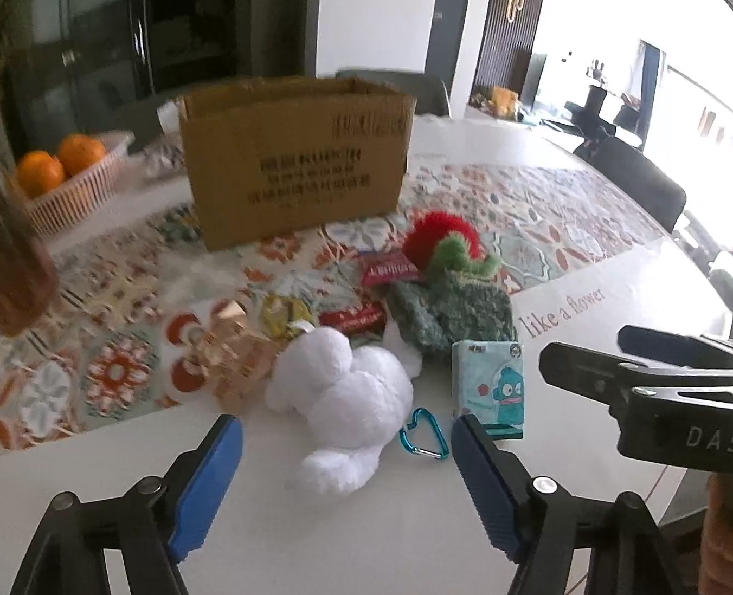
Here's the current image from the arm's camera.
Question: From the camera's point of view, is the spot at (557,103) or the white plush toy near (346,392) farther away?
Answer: spot at (557,103)

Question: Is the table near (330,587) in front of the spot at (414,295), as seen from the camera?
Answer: yes

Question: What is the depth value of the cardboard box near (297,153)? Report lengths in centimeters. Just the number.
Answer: 29.1

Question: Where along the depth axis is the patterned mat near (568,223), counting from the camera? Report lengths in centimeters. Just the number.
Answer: 48.9

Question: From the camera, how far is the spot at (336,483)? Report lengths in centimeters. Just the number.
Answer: 15.3

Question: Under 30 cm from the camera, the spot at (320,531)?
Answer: yes

